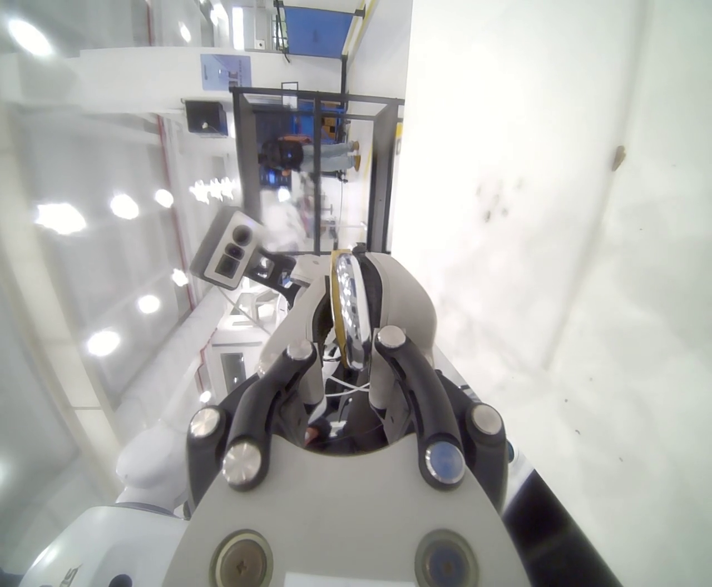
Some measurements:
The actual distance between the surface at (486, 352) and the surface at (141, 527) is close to 0.48 m.
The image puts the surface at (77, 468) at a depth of 3.74 m.
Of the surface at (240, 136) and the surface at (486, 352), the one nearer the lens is the surface at (486, 352).
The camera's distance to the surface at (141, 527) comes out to 0.31 m.
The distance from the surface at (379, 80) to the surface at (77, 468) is 6.75 m.
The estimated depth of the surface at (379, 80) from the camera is 2.42 m.
